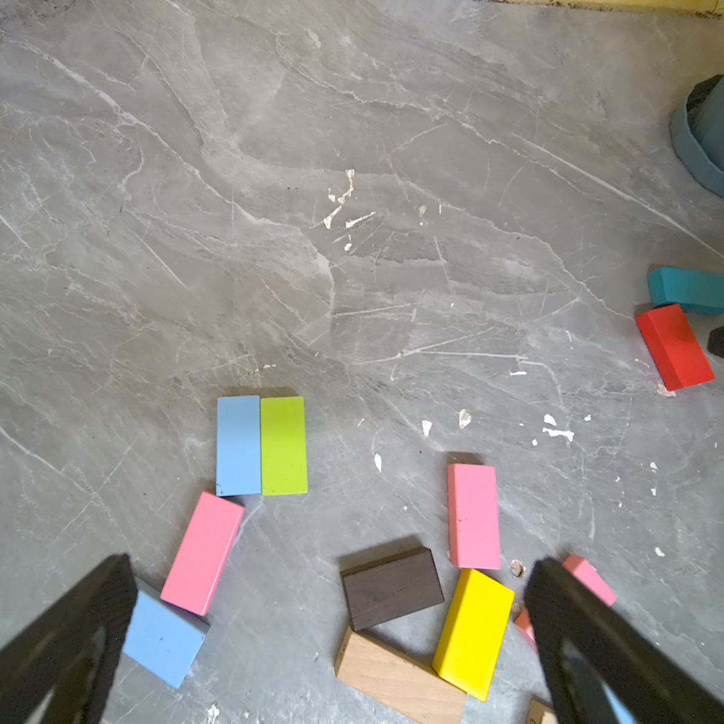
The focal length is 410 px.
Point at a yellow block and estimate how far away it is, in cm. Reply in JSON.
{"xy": [475, 633], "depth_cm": 24.8}
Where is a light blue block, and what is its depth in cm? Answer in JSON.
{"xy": [238, 444], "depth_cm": 26.8}
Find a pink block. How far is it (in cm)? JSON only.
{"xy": [204, 552], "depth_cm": 24.8}
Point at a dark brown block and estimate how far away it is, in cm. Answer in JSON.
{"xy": [392, 586], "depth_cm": 25.2}
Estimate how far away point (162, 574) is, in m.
0.257
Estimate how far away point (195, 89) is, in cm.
37.1
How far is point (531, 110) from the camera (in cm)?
39.8
